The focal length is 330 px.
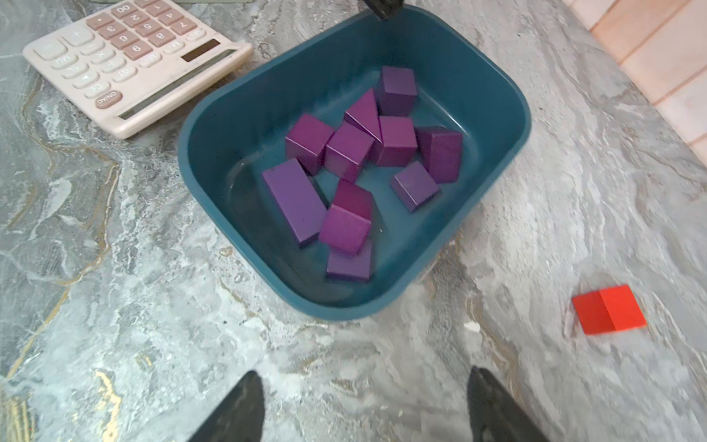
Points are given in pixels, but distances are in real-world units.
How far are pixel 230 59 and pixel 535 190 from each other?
290mm

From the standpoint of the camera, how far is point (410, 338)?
0.237m

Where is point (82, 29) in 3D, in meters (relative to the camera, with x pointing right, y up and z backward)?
(-0.222, 0.147, -0.273)

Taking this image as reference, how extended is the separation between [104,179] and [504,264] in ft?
1.032

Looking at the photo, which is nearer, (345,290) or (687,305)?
(345,290)

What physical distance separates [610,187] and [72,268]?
0.461 metres

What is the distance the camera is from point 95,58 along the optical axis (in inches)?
10.16

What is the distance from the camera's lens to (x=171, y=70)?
25.9 centimetres

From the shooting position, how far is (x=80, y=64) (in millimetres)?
255

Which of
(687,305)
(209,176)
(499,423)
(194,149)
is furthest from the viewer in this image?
(687,305)

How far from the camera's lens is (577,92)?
14.67 inches

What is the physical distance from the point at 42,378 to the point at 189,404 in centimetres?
8.1

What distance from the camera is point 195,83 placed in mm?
237

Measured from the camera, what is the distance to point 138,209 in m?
0.242

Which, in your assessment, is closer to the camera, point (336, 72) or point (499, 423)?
point (499, 423)

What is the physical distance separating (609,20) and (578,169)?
0.946 feet

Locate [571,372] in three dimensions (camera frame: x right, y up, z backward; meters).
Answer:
(0.166, -0.107, -0.246)

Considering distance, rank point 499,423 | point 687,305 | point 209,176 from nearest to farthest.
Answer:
point 499,423 → point 209,176 → point 687,305

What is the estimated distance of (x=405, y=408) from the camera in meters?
0.220

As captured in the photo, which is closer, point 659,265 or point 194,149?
point 194,149

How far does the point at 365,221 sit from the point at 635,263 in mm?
266

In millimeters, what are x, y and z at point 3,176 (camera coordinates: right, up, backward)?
(-241, 30, -237)

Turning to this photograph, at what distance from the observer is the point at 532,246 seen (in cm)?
28.3
